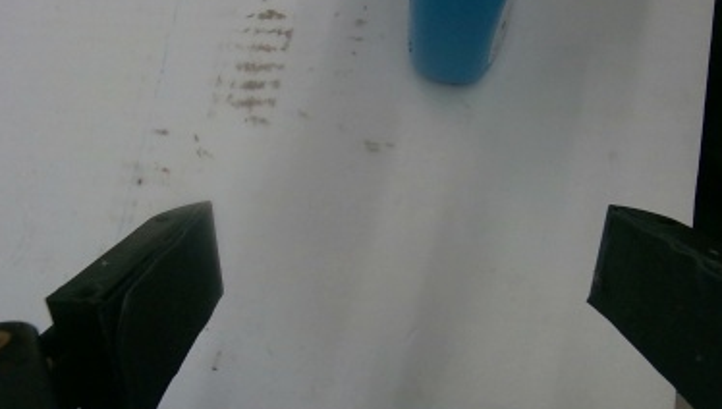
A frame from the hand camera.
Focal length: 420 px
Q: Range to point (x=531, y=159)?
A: 0.217 metres.
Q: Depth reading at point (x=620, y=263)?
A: 0.085 metres.
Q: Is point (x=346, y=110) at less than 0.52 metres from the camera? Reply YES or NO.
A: YES.
